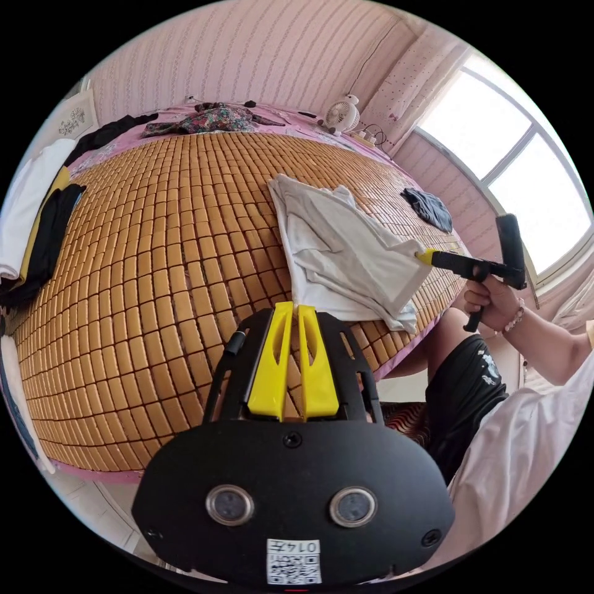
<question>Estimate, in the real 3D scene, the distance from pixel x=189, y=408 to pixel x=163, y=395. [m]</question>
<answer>0.039</answer>
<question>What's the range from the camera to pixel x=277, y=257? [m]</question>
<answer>0.293</answer>
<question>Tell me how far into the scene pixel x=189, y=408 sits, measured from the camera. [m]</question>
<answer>0.164</answer>
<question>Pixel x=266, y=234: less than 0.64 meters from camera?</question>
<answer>yes</answer>
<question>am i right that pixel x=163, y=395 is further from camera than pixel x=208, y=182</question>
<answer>no</answer>
